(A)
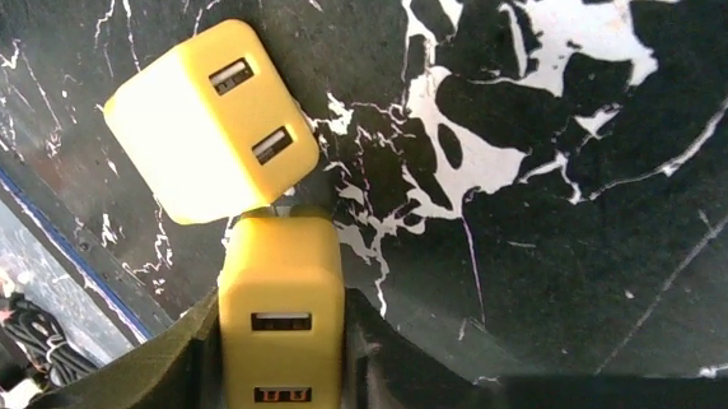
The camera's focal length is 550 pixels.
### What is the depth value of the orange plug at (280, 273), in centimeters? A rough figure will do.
Approx. 12 cm

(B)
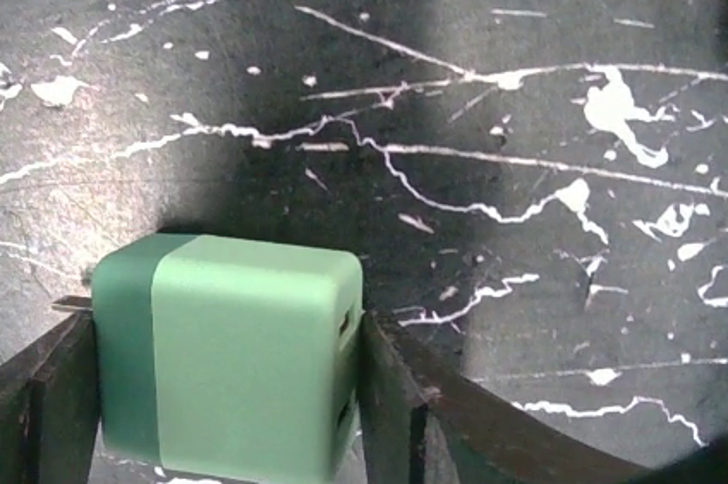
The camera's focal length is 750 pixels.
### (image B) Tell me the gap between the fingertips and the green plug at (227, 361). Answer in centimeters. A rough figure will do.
Approx. 2 cm

